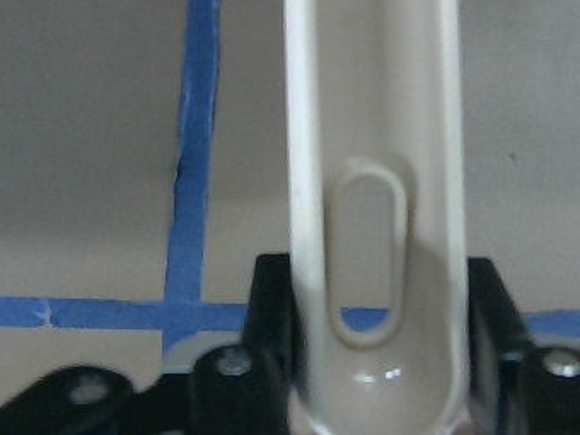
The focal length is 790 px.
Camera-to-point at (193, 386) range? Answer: ~10.8 centimeters
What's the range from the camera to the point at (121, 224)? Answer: ~22.4 centimeters
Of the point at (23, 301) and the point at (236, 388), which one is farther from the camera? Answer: the point at (23, 301)
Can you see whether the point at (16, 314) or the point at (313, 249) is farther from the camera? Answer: the point at (16, 314)
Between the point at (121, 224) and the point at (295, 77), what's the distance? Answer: ~9.6 centimeters
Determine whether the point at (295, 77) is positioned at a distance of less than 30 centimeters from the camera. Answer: yes
